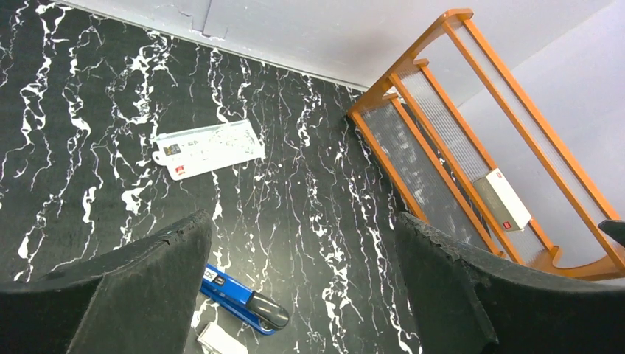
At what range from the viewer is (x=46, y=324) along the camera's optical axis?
0.056 metres

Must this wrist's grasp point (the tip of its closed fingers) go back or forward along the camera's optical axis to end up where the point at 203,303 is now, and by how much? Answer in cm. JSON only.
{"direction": "forward", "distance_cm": 30.2}

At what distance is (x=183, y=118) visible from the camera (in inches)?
21.85

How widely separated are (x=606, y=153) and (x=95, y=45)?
3.382ft

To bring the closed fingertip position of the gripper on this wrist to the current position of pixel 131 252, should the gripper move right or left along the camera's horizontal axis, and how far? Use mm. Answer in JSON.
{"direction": "left", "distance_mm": 49}

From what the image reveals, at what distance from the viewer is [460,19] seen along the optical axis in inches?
22.15

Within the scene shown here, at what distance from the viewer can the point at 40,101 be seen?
45.7cm

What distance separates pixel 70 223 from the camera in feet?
1.360

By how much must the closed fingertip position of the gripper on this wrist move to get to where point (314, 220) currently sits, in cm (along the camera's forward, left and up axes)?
(44.7, -1.7, -5.8)

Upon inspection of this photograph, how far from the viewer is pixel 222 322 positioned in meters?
0.452

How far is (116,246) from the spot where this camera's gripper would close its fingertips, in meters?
0.385

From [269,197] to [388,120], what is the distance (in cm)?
36.3

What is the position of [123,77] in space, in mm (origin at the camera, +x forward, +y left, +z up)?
(533, 309, 173)

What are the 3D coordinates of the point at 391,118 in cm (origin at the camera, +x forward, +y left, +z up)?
(75.1, -20.1, 14.5)

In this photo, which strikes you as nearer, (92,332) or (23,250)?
(92,332)

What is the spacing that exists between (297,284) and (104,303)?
482 mm

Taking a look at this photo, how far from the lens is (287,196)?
591mm

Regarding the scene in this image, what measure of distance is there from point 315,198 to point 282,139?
0.135 metres

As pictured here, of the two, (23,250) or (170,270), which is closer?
(170,270)

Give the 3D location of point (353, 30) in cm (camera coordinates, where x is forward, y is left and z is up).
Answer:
(69.1, -10.2, 32.5)

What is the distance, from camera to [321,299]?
0.539 m

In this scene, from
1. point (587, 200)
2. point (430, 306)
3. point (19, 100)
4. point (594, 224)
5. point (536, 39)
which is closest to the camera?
point (430, 306)

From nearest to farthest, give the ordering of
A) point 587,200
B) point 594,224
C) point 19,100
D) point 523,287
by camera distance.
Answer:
point 523,287
point 19,100
point 594,224
point 587,200

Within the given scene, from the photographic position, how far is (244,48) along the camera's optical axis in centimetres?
68.5

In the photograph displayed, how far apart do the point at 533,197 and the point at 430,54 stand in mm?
441

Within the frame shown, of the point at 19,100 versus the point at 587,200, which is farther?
the point at 587,200

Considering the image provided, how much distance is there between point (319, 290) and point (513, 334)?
1.662 feet
